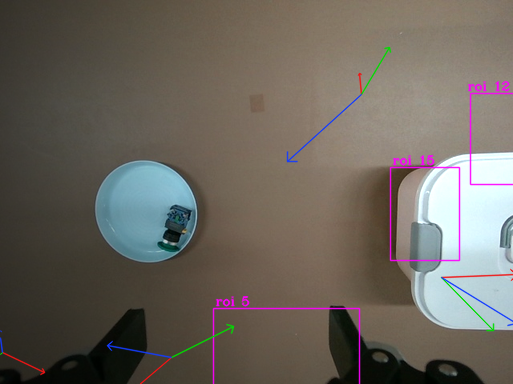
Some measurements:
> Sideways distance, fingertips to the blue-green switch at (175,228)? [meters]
left 0.136
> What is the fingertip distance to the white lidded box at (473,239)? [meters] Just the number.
0.373
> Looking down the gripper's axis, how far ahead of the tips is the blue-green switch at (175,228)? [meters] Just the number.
0.376
